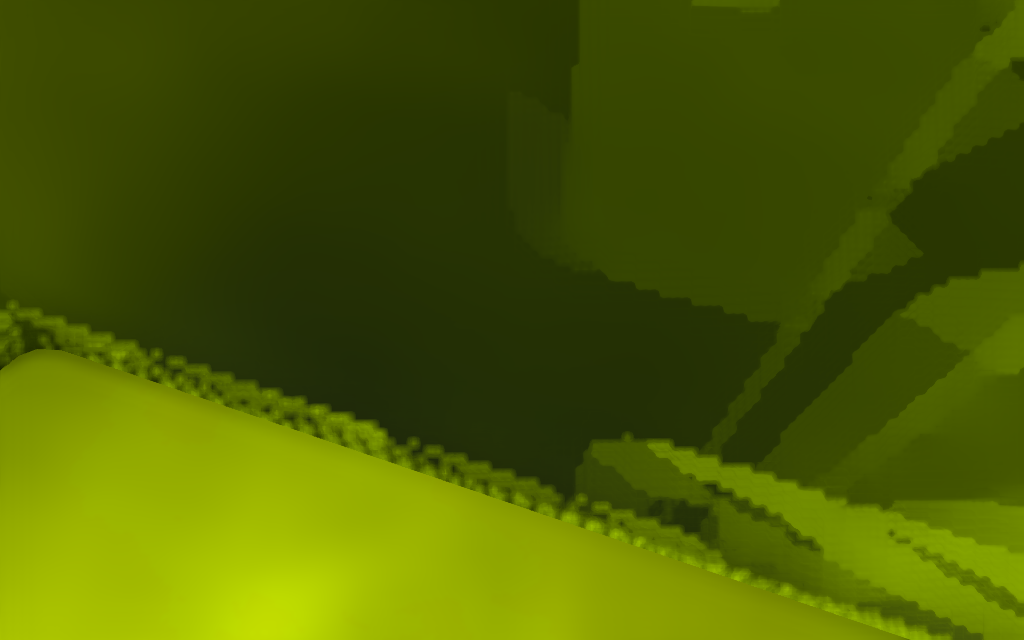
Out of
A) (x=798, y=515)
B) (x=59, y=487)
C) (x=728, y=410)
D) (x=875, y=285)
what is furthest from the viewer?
(x=59, y=487)

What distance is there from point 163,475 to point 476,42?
6.44 inches

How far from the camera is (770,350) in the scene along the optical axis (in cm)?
8.6

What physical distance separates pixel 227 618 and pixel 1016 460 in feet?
0.536

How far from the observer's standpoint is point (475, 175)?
3.04 inches

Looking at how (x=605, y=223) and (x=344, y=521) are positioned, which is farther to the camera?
(x=344, y=521)

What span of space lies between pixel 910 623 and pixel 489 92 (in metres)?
0.160

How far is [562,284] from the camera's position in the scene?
8.9 centimetres

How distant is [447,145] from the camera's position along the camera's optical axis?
7.5 centimetres

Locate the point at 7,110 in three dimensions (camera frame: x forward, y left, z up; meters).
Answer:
(0.100, 0.077, 0.032)

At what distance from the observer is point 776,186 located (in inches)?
2.53

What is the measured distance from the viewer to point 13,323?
0.625 ft

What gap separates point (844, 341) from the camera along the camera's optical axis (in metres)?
0.080

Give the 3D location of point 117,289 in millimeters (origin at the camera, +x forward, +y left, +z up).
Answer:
(147, 88, 7)

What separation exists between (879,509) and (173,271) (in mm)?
136

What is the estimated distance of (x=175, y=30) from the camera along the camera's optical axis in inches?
2.91

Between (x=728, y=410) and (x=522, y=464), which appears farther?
(x=522, y=464)

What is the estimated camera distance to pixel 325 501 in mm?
175

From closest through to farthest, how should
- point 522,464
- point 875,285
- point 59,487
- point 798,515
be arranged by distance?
point 875,285 < point 798,515 < point 522,464 < point 59,487

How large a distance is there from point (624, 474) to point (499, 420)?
29 mm

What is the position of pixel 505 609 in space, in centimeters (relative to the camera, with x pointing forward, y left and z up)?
(16.1, 0.2, -7.1)

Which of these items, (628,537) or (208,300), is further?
(628,537)
